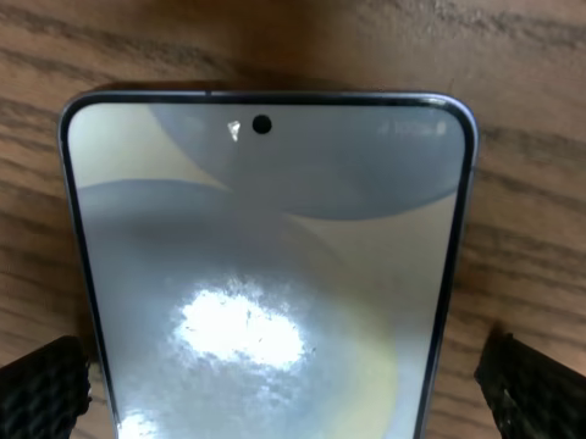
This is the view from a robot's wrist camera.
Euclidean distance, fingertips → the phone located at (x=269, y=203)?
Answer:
Something like 40 mm.
